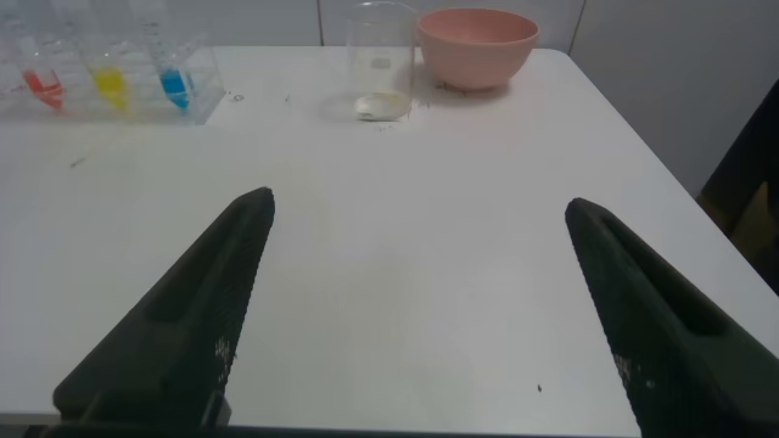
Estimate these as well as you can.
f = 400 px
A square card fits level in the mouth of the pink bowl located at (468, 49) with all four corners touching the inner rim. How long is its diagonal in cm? 14.1
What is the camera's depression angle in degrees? 42
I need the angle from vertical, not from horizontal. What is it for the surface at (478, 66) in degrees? 21
